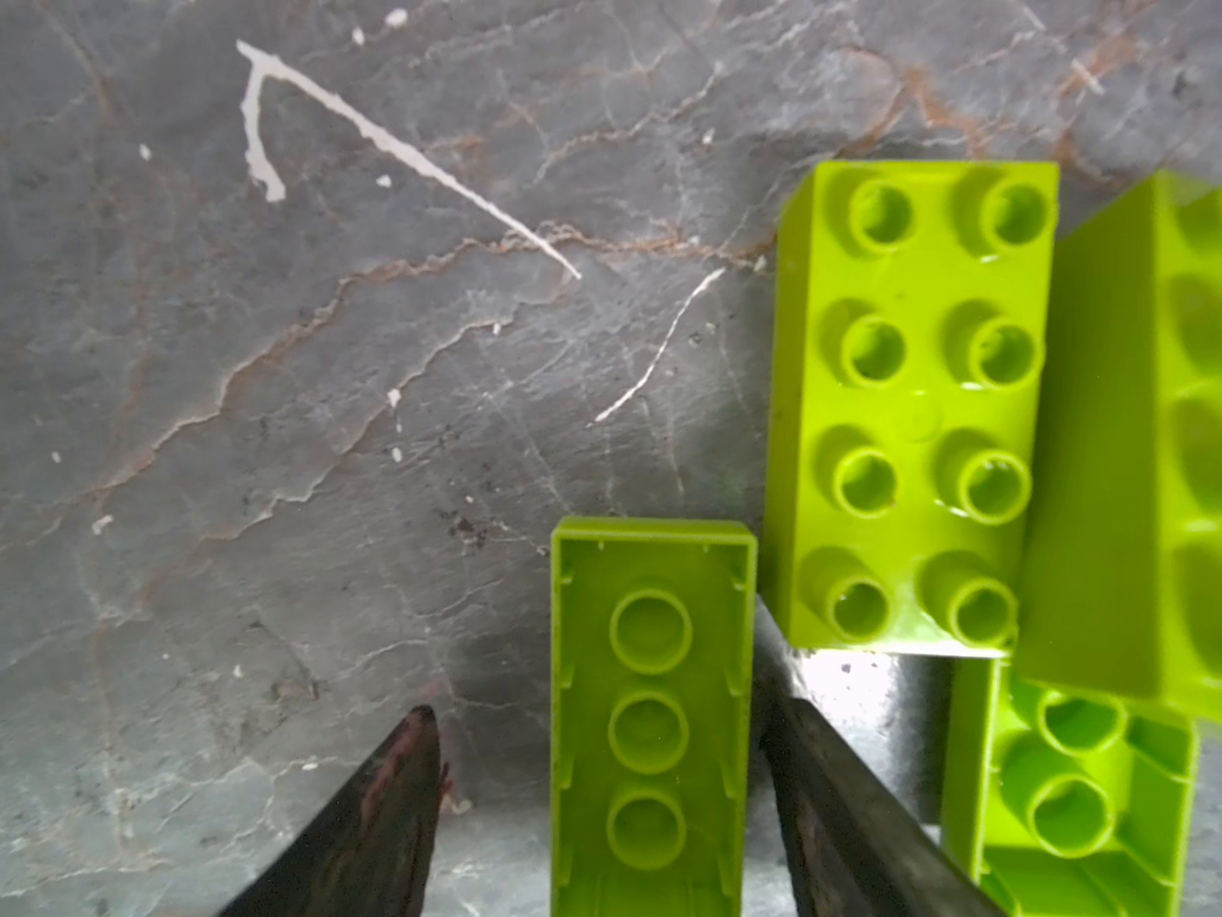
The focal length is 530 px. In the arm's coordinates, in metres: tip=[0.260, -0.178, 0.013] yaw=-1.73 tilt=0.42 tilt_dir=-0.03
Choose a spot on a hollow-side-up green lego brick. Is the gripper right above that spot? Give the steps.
Hollow-side-up green lego brick: at (648, 723)
Going straight down, the gripper lands at: (605, 748)
Offset right in the picture ≈ 0.008 m
Offset up in the picture ≈ 0.008 m
Picture right, in the arm's axes = (cos(yaw), sin(yaw)) = (cos(-1.73), sin(-1.73)) = (-0.159, -0.987)
Picture up, in the arm's axes = (-sin(yaw), cos(yaw)) = (0.987, -0.159)
Move = offset right × picture right + offset up × picture up = 0.008 × (-0.159, -0.987) + 0.008 × (0.987, -0.159) = (0.007, -0.009) m
Goal = tip + move = (0.260, -0.178) + (0.007, -0.009) = (0.267, -0.187) m
Distance to move = √(0.007² + (-0.009)²) = 0.011 m
Lined up (within 0.02 m)? 0.011 < 0.02, so yes
